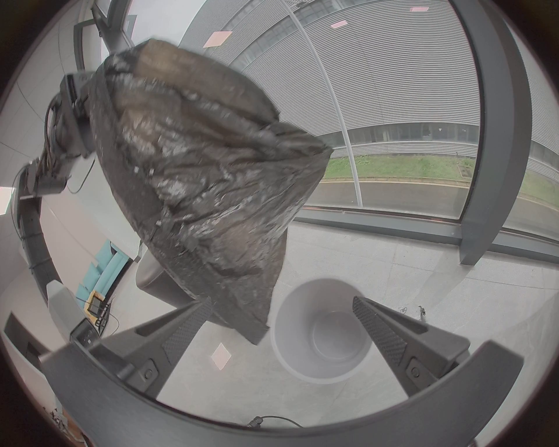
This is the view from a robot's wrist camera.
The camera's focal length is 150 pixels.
[INFO] camera range to pixel (x=392, y=287): 422 millimetres
[INFO] distance from camera to pixel (x=400, y=227): 497 millimetres
[INFO] farther target (pixel (x=388, y=224), pixel (x=391, y=145)): pixel (x=388, y=224)
[INFO] sensor-to-pixel (x=155, y=285) distance: 297 millimetres
[INFO] pixel (x=392, y=287) / pixel (x=302, y=343) distance: 350 millimetres
[INFO] depth of pixel (x=358, y=273): 519 millimetres
[INFO] point-to-point distance pixel (x=358, y=273)–pixel (x=155, y=285): 651 millimetres
[INFO] Distance (pixel (x=400, y=227), pixel (x=388, y=224)): 48 millimetres
